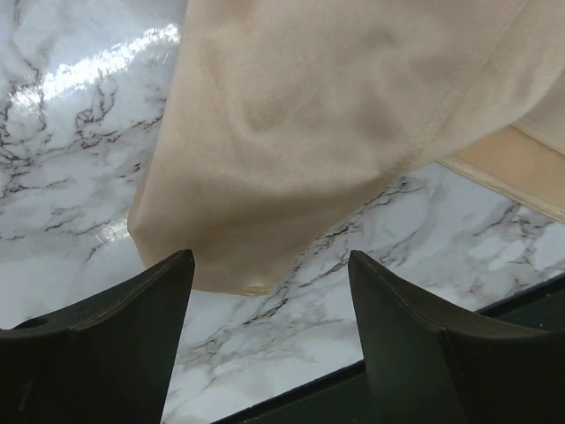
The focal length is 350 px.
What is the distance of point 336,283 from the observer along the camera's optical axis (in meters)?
0.207

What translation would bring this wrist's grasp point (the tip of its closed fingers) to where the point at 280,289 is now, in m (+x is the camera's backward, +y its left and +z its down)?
(-0.052, -0.004, 0.024)

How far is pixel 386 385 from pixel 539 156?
17.7 cm

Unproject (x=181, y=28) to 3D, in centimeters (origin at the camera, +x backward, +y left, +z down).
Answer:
(-14.3, 4.3, -7.8)

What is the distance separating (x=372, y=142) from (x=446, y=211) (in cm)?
9.4

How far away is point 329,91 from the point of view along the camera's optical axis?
0.419 ft

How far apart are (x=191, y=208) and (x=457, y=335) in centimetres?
10.8

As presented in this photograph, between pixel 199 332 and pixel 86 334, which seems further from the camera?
pixel 199 332

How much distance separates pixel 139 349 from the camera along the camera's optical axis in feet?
0.312

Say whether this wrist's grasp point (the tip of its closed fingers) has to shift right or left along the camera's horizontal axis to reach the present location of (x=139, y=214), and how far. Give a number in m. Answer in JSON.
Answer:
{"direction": "left", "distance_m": 0.054}

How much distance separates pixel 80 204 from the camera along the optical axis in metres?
0.163

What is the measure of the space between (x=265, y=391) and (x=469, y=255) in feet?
0.524

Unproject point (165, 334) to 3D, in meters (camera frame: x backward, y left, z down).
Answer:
(-0.116, 0.040, 0.040)

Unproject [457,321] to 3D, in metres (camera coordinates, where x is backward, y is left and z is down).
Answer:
(-0.074, -0.037, 0.023)

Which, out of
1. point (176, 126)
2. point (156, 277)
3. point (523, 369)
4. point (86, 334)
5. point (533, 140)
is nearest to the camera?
point (523, 369)

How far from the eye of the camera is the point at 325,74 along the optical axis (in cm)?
12.6

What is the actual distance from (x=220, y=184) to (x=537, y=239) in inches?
8.31

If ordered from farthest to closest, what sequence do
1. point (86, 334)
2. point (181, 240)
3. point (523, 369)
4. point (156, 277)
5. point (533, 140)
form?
point (533, 140) > point (181, 240) > point (156, 277) > point (86, 334) > point (523, 369)

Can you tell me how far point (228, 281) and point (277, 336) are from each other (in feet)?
0.191

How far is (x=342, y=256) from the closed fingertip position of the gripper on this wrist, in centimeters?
6.6

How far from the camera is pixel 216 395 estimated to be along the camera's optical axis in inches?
8.81

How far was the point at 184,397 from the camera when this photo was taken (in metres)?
0.219

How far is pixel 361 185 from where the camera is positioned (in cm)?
14.3

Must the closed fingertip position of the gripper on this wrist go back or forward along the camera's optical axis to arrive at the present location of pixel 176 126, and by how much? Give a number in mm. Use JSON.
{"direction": "back", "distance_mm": 18}

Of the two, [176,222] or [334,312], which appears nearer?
[176,222]

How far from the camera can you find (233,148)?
0.133m

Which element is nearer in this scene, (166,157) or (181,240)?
(166,157)
